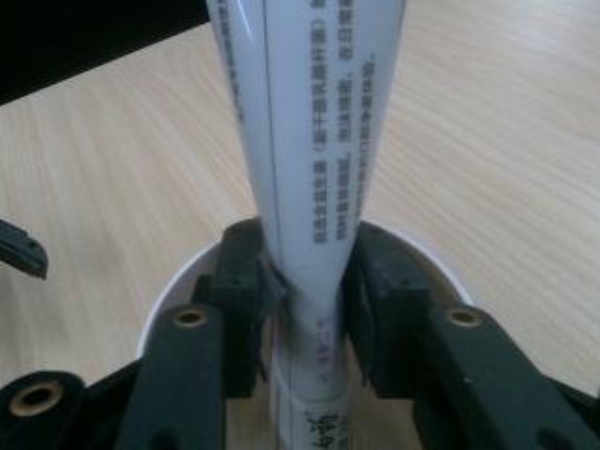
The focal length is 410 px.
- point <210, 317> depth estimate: 66 mm.
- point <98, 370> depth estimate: 191 mm.
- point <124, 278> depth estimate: 224 mm.
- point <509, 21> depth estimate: 366 mm.
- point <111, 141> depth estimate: 309 mm.
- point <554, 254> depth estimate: 213 mm.
